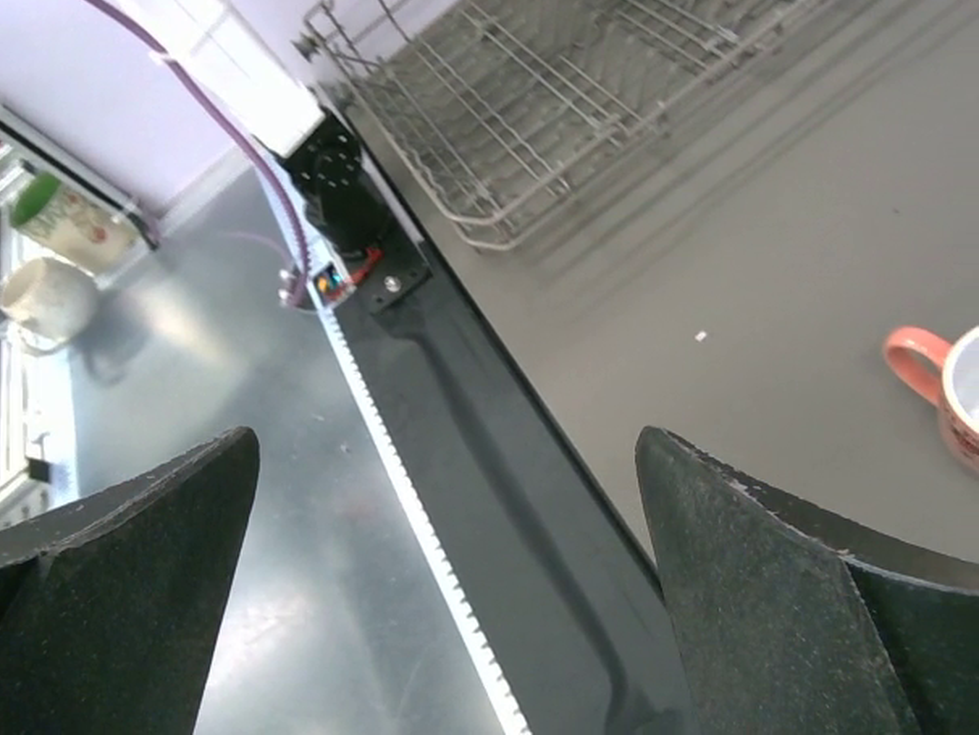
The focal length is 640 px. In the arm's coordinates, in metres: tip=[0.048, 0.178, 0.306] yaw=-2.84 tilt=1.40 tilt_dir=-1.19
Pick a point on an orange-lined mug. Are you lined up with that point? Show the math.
Orange-lined mug: pixel (949, 383)
Spot straight below the gripper: (665, 602)
Error right in the image ≈ 0.156 m
Error up in the image ≈ 0.074 m
Image right, in the arm's axes = (cos(yaw), sin(yaw)) = (cos(-2.84), sin(-2.84)) = (-0.955, -0.297)
Image up, in the arm's axes = (-sin(yaw), cos(yaw)) = (0.297, -0.955)
Move = error right × image right + error up × image up = 0.156 × (-0.955, -0.297) + 0.074 × (0.297, -0.955) = (-0.127, -0.117) m
New position = tip + move = (0.048, 0.178) + (-0.127, -0.117) = (-0.079, 0.061) m
Length of the move = √((-0.127)² + (-0.117)²) = 0.173 m
Lined up (within 0.02 m)? 0.173 ≥ 0.02, so no
